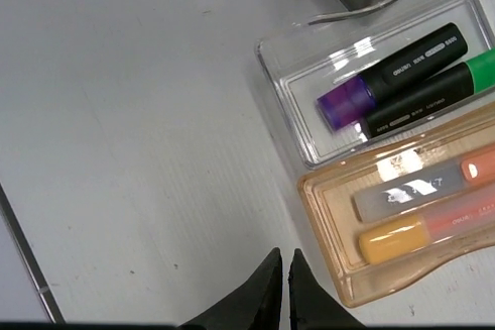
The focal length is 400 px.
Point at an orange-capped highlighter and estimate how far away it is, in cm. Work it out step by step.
Pixel: (467, 213)
Edges: (439, 203), (452, 238)
Size in the image = √((452 − 439)² + (238 − 203)²) = 37 px
Real size ≈ 2.4 cm
Depth = focal length × real size / size in the image = 400 × 2.4 / 37 = 25.9 cm
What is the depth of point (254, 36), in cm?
28.4
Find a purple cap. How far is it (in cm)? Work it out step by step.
Pixel: (348, 102)
Edges: (324, 116), (368, 91)
Size in the image = √((368 − 324)² + (116 − 91)²) = 51 px
Real size ≈ 3.3 cm
Depth = focal length × real size / size in the image = 400 × 3.3 / 51 = 25.9 cm
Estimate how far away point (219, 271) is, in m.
0.295
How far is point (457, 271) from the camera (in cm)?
28.2
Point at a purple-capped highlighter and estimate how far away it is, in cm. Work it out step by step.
Pixel: (428, 56)
Edges: (324, 117), (461, 35)
Size in the image = √((461 − 324)² + (117 − 35)²) = 160 px
Real size ≈ 10.5 cm
Depth = focal length × real size / size in the image = 400 × 10.5 / 160 = 26.2 cm
